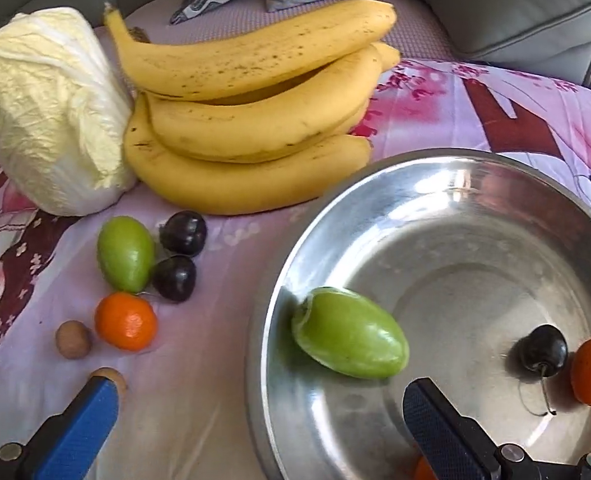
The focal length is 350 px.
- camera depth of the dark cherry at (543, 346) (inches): 5.4
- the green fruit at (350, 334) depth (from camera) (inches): 5.6
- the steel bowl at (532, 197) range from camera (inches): 7.2
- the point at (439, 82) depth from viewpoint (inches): 11.7
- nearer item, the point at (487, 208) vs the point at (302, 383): point at (302, 383)
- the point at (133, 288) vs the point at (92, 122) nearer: point at (92, 122)
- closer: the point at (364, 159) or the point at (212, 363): point at (212, 363)
